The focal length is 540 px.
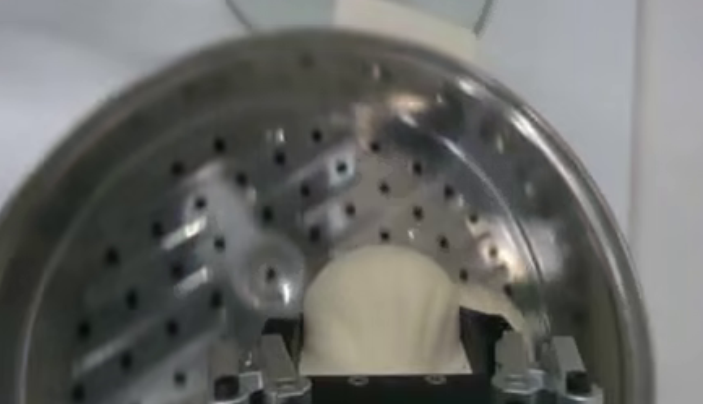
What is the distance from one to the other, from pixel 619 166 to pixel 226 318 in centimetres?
43.6

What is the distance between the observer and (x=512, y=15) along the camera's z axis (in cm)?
52.8

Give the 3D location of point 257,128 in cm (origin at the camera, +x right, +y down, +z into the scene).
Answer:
(-5.1, -4.0, 29.4)

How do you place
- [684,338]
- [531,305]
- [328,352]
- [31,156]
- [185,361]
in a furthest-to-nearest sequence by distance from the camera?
[684,338] > [31,156] > [531,305] > [185,361] > [328,352]

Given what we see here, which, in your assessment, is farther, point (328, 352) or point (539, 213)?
point (539, 213)

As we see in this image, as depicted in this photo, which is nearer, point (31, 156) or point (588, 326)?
point (588, 326)

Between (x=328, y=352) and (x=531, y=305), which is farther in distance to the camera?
(x=531, y=305)

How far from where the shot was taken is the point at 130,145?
24.8 cm

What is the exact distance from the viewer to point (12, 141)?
15.82 inches

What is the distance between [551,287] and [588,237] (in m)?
0.039

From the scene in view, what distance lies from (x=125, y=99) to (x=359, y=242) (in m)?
0.144

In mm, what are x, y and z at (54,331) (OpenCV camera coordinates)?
(-138, 60, 249)

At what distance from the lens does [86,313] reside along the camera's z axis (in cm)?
25.7

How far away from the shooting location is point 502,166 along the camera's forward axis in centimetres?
29.0

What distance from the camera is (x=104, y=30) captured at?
432 mm

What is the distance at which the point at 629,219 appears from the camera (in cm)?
52.9

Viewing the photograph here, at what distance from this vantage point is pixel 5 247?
0.195 meters

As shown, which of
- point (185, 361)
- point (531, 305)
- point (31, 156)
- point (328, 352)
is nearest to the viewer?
point (328, 352)

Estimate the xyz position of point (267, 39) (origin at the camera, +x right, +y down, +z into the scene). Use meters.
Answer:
(-0.035, -0.067, 0.222)

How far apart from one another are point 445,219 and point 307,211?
82 millimetres

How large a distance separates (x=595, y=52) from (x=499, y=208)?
33.4 centimetres

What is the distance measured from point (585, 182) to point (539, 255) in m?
0.054

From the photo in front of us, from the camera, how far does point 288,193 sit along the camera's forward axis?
11.58 inches
